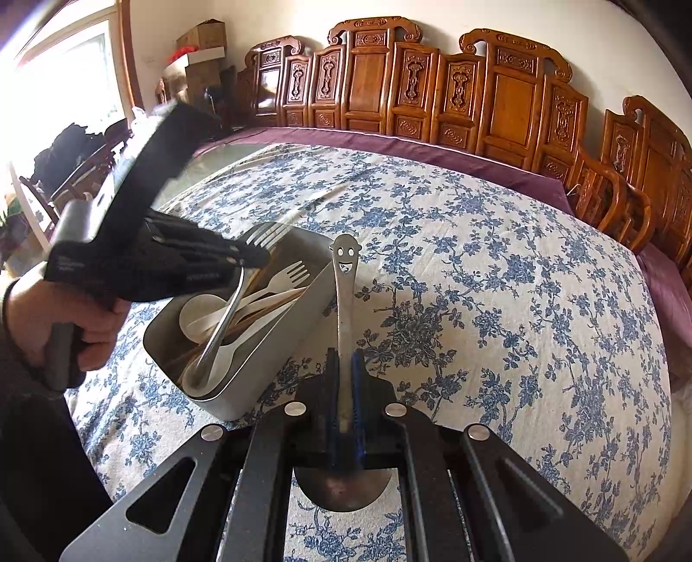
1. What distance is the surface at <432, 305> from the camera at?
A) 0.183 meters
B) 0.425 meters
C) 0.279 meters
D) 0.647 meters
C
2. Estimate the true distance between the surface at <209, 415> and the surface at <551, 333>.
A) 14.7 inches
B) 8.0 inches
A
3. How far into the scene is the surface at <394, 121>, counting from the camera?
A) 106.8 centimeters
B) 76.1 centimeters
A
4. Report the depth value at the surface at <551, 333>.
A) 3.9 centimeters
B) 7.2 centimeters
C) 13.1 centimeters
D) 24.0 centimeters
D
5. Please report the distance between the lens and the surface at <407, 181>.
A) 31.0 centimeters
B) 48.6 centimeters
B
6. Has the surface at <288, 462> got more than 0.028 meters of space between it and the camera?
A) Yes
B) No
A
